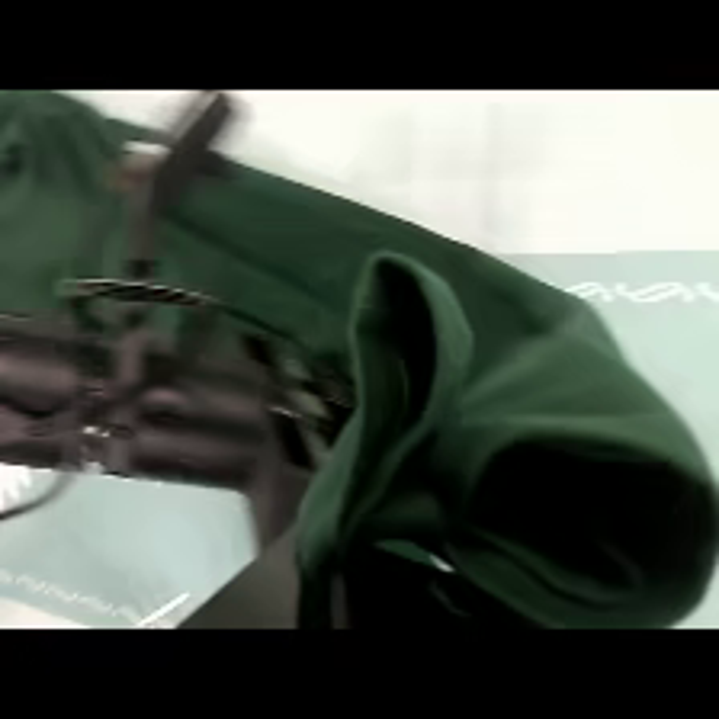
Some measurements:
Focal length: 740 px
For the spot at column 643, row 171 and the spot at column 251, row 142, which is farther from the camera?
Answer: spot at column 251, row 142
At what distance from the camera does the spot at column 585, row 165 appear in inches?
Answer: 13.9
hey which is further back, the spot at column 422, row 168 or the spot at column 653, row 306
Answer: spot at column 422, row 168
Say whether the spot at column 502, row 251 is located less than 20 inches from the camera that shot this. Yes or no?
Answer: Yes
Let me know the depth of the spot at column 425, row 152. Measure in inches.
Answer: 15.6
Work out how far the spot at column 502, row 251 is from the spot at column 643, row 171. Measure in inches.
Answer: 2.8
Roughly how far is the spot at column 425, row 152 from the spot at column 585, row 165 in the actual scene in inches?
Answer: 3.4
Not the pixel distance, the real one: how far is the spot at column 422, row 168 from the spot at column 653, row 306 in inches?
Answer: 5.5
